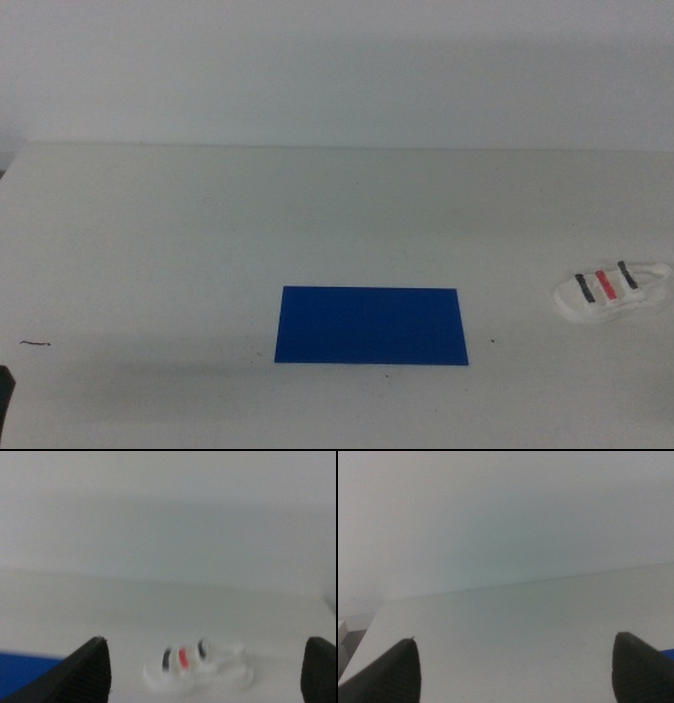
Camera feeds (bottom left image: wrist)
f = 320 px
How far is the shoe @ (196, 663) from the end effector fingertips?
a. 7 inches
b. 24 inches
c. 16 inches
d. 11 inches
Answer: d
